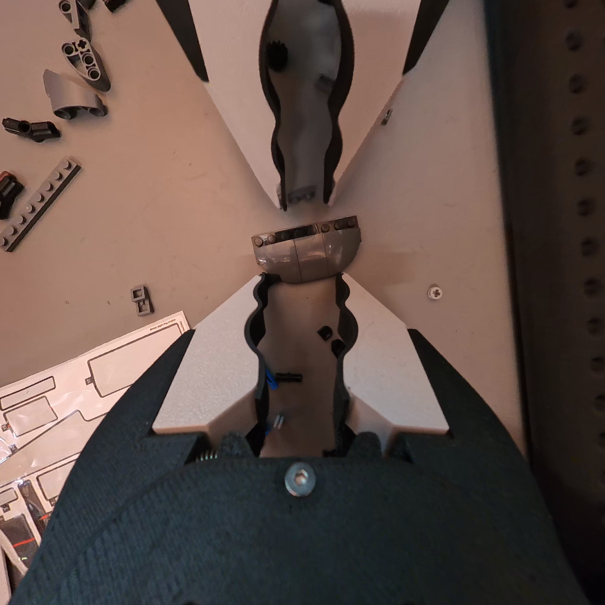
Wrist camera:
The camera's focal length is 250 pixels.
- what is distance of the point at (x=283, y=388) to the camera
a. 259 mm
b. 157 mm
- b
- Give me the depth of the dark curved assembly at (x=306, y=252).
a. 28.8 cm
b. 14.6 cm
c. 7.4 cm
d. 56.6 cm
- b
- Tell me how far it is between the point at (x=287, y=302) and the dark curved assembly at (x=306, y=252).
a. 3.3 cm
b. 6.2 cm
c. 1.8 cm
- a
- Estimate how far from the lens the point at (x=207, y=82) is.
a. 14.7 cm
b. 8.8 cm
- b
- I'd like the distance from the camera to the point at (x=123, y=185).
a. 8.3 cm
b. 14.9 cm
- b
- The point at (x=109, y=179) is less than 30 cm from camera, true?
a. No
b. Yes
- b
